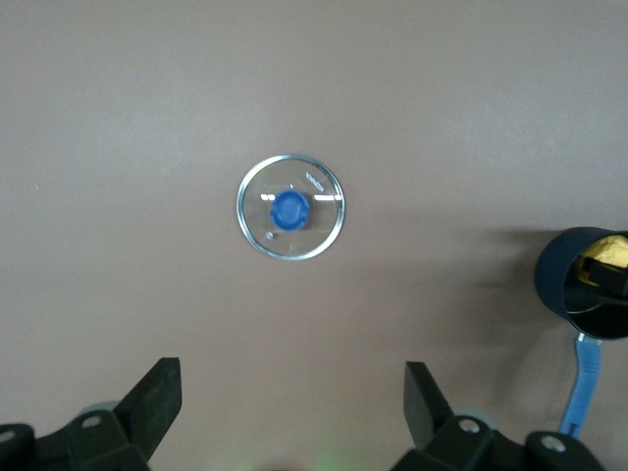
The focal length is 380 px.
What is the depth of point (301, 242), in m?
0.630
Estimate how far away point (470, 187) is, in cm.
62.2
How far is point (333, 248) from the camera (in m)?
0.633
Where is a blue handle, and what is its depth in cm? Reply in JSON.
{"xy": [587, 347], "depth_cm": 58.5}
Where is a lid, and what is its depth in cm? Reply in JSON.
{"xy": [290, 198], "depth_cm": 54.5}
